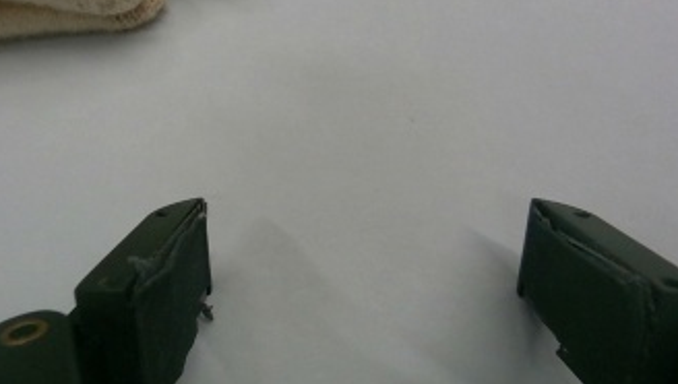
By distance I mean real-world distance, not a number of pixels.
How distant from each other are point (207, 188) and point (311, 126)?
1.42 inches

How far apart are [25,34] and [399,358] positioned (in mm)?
156

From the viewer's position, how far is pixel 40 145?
129 mm

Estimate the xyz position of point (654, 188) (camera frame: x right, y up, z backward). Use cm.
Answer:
(8.9, 0.1, -12.9)

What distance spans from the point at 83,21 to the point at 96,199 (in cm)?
6.8

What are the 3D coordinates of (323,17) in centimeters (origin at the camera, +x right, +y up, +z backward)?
(-0.6, 6.2, -16.1)

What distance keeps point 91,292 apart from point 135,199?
6.6 centimetres

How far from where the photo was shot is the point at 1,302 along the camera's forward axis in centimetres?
10.6

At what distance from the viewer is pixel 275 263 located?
0.115 meters

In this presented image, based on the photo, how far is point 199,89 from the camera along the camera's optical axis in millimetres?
142

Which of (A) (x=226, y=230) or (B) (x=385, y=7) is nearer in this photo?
(A) (x=226, y=230)

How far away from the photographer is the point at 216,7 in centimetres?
16.1

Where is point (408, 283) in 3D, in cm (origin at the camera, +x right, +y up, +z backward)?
(1.8, -2.4, -11.5)

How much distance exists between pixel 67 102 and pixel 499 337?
14.1 centimetres

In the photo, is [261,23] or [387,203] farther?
[261,23]

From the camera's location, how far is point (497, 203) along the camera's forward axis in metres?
0.128

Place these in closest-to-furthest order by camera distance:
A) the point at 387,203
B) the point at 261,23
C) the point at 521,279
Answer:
the point at 521,279 < the point at 387,203 < the point at 261,23

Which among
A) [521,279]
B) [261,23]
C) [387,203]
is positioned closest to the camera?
[521,279]

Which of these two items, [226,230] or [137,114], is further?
[137,114]

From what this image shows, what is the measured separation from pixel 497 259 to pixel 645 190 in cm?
4.9

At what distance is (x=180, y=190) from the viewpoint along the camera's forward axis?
120 millimetres

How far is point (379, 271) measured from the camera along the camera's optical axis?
4.56 inches

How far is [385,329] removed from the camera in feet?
0.357
